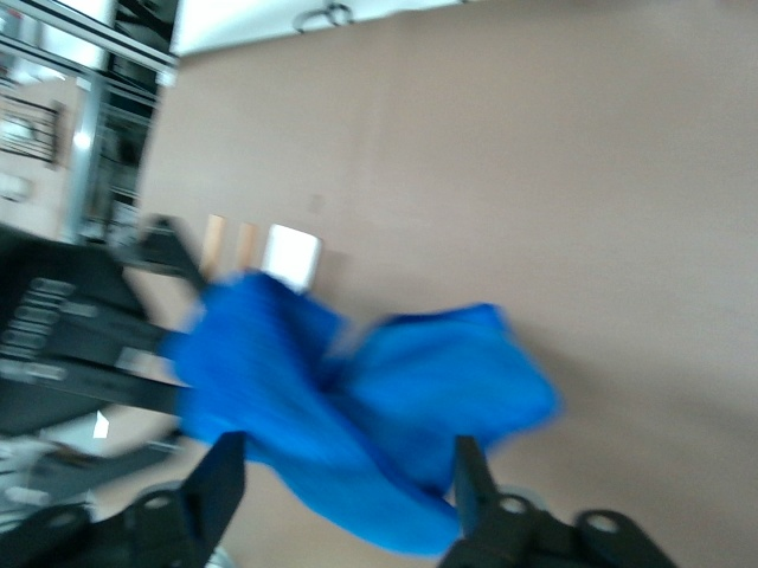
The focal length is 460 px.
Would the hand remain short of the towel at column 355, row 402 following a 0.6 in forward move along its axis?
yes
